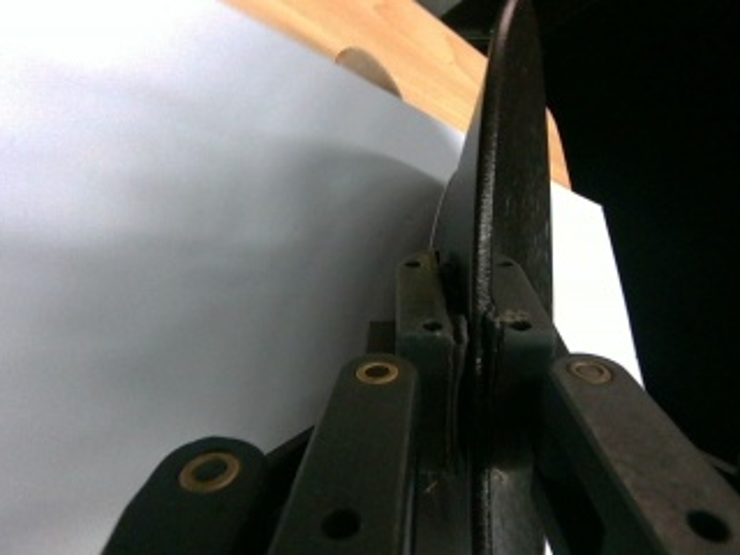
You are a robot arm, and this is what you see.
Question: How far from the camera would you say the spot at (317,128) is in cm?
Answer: 18.3 cm

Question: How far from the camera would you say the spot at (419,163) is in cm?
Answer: 22.6 cm

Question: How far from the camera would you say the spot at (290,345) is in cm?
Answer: 15.1 cm

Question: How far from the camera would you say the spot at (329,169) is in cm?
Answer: 18.2 cm

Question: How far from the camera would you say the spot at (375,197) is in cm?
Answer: 19.7 cm

